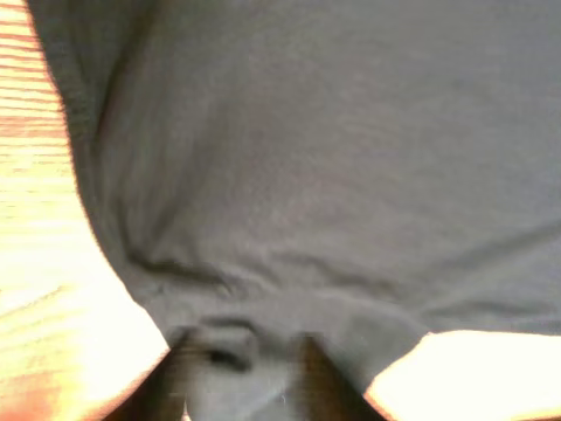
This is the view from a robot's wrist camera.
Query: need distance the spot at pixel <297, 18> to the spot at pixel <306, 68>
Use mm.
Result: That's roughly 20 mm.
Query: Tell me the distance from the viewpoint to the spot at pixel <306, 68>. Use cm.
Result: Its depth is about 16.1 cm.
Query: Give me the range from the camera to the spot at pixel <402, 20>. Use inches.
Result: The spot at pixel <402, 20> sits about 6.3 in away.
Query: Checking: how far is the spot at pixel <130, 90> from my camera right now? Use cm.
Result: Roughly 15.0 cm from the viewpoint.
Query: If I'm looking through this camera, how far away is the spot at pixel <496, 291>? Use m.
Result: I'd say 0.266 m.
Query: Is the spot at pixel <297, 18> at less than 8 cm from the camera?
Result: no
